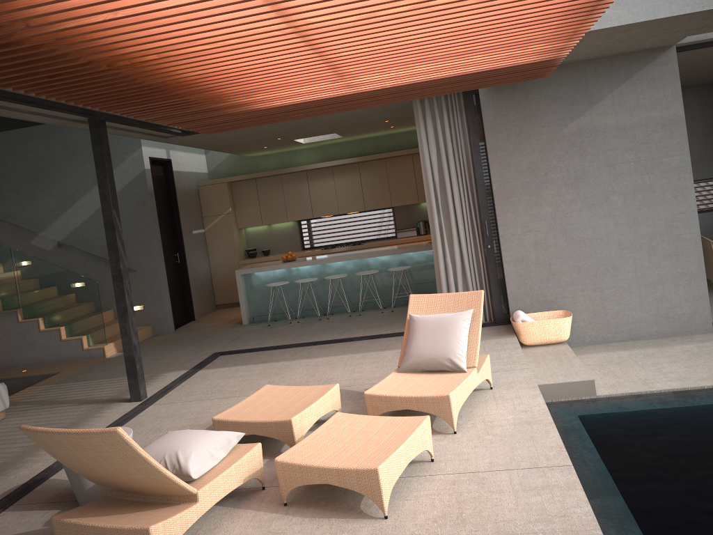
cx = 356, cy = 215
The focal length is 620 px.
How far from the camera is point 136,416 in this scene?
19.4 feet

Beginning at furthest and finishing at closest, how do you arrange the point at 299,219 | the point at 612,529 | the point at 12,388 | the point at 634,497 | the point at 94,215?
the point at 299,219, the point at 94,215, the point at 12,388, the point at 634,497, the point at 612,529

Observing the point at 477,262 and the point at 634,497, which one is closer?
the point at 634,497

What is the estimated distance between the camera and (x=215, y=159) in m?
12.8

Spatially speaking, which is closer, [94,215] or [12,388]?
[12,388]

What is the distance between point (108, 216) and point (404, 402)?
3.67m

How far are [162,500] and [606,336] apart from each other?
5.42 meters

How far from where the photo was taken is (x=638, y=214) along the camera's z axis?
23.0 feet

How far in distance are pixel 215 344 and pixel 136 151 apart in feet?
11.9

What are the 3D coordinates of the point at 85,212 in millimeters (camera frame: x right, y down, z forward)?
(-4588, -51, 10409)

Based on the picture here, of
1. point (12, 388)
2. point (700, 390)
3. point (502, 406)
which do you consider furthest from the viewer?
point (12, 388)

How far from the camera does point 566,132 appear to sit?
279 inches

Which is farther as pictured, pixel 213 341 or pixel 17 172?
pixel 17 172

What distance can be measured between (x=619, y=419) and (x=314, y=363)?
3250 millimetres

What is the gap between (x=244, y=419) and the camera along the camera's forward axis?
4493mm

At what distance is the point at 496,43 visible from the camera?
15.6 feet

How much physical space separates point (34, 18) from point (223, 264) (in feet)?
31.6

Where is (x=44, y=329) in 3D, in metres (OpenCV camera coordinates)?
(-4.59, 1.68, 9.05)

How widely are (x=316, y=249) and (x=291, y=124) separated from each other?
4185mm

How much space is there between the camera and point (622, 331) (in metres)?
7.09

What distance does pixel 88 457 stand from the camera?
3168 millimetres

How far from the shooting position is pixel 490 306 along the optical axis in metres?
7.65

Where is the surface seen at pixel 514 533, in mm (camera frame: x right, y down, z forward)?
(777, 1566, 3030)
